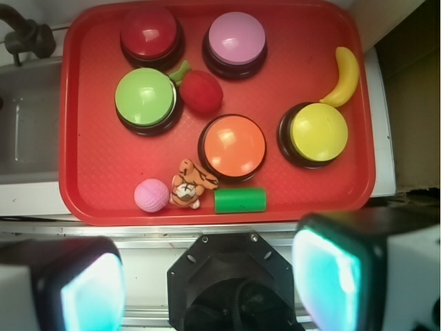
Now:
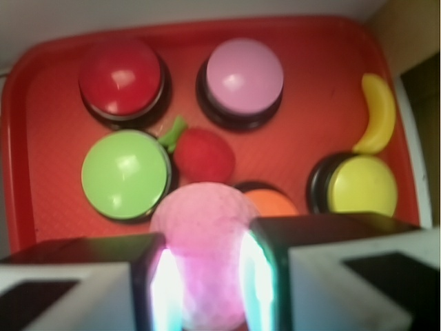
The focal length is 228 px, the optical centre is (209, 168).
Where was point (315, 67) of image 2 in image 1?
[298, 38]
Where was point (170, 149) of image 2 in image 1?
[177, 84]
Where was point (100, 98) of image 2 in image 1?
[133, 45]
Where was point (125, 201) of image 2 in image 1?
[142, 117]
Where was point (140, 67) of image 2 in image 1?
[162, 26]
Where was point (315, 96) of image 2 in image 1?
[295, 60]
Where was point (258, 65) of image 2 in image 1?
[247, 30]
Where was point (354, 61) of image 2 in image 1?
[332, 35]
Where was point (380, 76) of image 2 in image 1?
[350, 47]
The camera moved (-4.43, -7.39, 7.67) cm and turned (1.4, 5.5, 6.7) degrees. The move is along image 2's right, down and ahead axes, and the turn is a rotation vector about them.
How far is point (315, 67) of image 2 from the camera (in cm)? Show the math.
Same point in image 1: (298, 38)
Lens distortion: too large to triangulate
Depth by eye: about 24.3 cm
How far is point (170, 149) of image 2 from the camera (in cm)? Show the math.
Same point in image 1: (177, 84)
Lens distortion: small
With the camera's turn undone = (177, 84) rotated by (-1.4, -5.5, -6.7) degrees = (145, 94)
Parallax in y = 94 - 149 = -55 px
Pixels from centre = 94 - 168 = -74 px
Depth = (focal length * move down - pixels from centre * move ahead) / parallax = (228 * (-7.39) - (-74) * 7.67) / (-55) = (-1684.92 - (-567.58)) / (-55) = -1117.34 / (-55) = 20.3 cm
